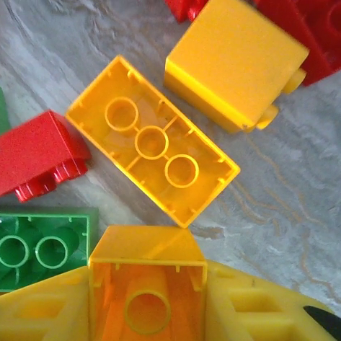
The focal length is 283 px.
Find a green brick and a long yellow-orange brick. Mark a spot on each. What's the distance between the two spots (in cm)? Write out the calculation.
Green brick: pixel (12, 246), depth ≈ 11.6 cm
Long yellow-orange brick: pixel (153, 149), depth ≈ 11.3 cm
Offset in the image plane ≈ 7.1 cm
Depth offset = 11.6 − 11.3 = 0.3 cm
Total distance = √(offset in the image plane² + depth offset²) = √(7.1² + 0.3²) = 7.1 cm
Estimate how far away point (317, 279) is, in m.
0.13
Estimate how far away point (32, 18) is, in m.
0.13
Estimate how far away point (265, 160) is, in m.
0.13
